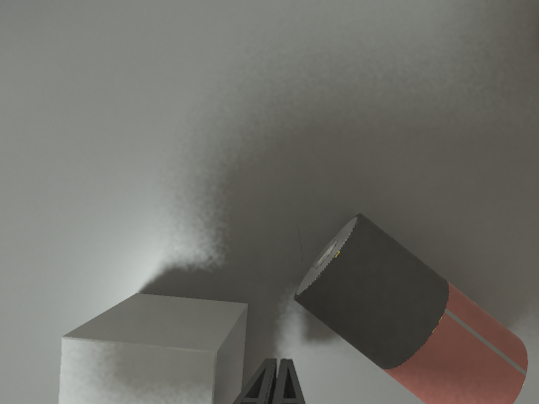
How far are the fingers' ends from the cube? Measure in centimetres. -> 3.5 cm.
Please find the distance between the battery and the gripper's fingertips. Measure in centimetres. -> 4.3 cm.
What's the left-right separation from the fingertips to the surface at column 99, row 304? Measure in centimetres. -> Left 6.6 cm.
